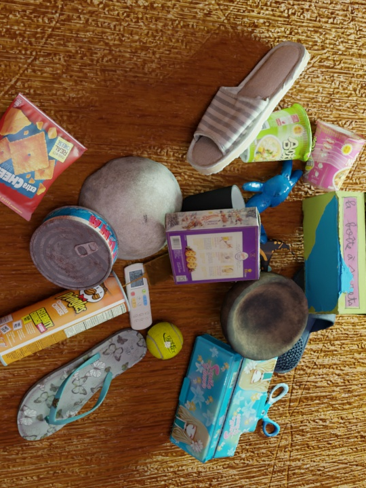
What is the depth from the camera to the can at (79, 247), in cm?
97.1
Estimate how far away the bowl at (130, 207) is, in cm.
100.9
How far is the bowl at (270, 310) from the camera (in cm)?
111.9
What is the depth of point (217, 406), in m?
1.13
